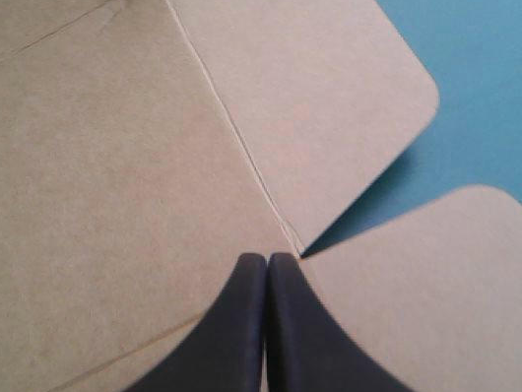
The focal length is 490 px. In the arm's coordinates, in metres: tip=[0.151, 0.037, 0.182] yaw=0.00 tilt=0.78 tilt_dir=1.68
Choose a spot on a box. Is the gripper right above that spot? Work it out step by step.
Box: at (65, 193)
Where the gripper would land: (284, 325)
Offset right in the picture: about -0.111 m
Offset up in the picture: about 0.061 m
Picture right, in the arm's axes = (cos(yaw), sin(yaw)) = (cos(0.00), sin(0.00)) = (1.000, 0.000)
Picture up, in the arm's axes = (-sin(yaw), cos(yaw)) = (0.000, 1.000)
Move = offset right * picture right + offset up * picture up = -0.111 * (1.000, 0.000) + 0.061 * (0.000, 1.000) = (-0.111, 0.061) m
Target = tip + move = (0.151, 0.037) + (-0.111, 0.061) = (0.040, 0.098) m
Length of the move = sqrt((-0.111)^2 + 0.061^2) = 0.127 m
Lined up (within 0.02 m)? 0.127 >= 0.02, so no
